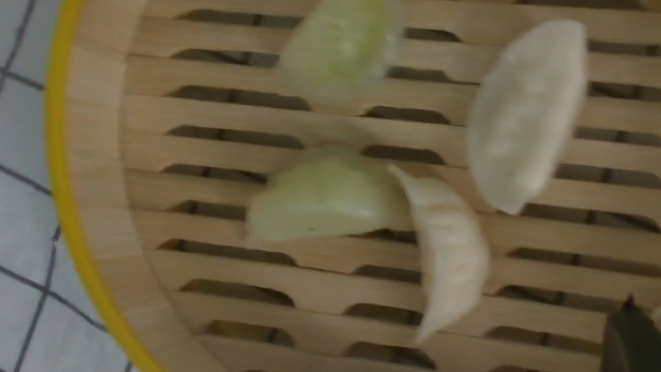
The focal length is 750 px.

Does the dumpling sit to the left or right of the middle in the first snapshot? right
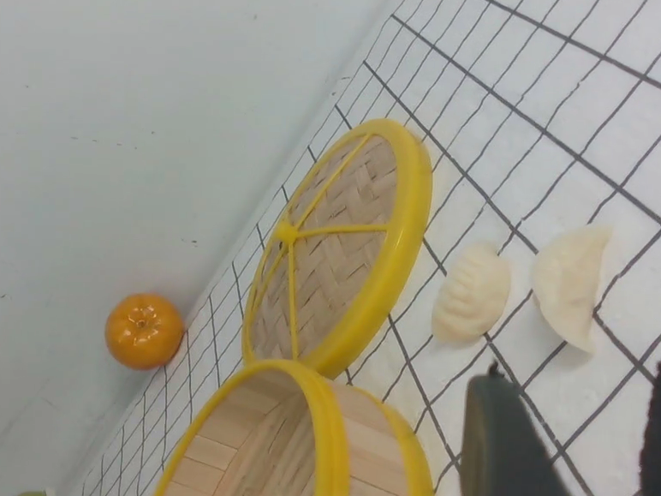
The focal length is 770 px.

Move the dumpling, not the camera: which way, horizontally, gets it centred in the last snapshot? left
